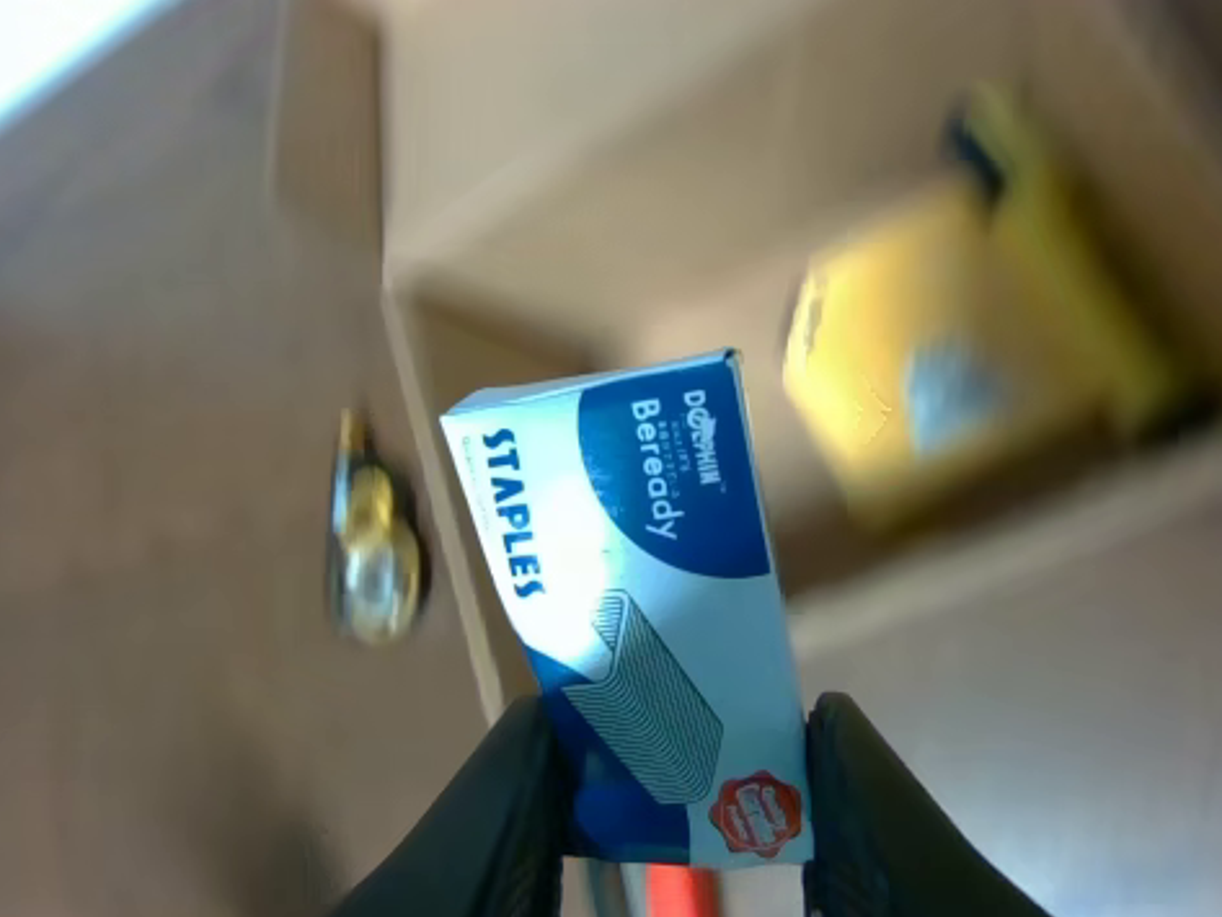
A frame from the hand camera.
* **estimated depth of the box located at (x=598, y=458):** 8.0 centimeters
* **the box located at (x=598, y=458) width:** 2.6 centimeters
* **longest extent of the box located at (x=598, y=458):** 5.0 centimeters
